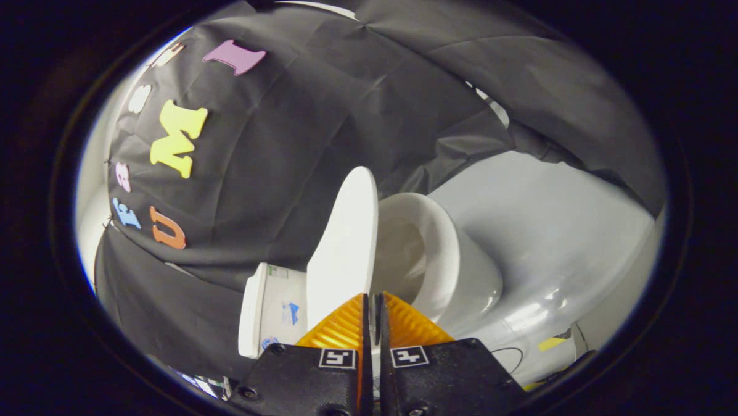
Could you work out the distance between the dark cloth wall near (x=295, y=149) and the cistern near (x=270, y=310)? In millimeters, please.
approx 752 mm
The cistern near (x=270, y=310) — depth? In millimeters, please.
Close to 427 mm.
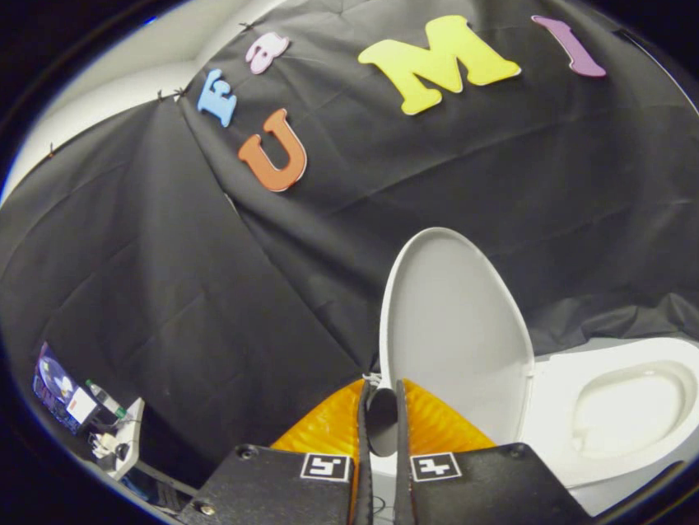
Could you work out the distance between the surface at (x=235, y=240) and the white toilet seat near (x=561, y=438)? In millimeters, please.
approx 1306 mm
The white toilet seat near (x=561, y=438) — depth? In millimeters, please.
Close to 223 mm.
